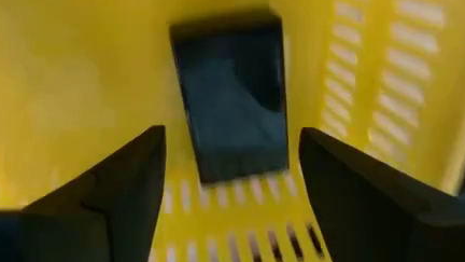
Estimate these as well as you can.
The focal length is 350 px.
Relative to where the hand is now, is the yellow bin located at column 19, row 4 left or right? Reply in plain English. The side of the gripper that the yellow bin located at column 19, row 4 is on is the left.
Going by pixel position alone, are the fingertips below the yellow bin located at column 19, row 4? Yes.
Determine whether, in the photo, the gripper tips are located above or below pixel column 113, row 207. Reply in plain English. In the photo, the gripper tips are above pixel column 113, row 207.
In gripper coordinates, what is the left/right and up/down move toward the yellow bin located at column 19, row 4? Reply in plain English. The sideways and vertical offset from the gripper's axis to the yellow bin located at column 19, row 4 is 68 mm to the left and 40 mm up.
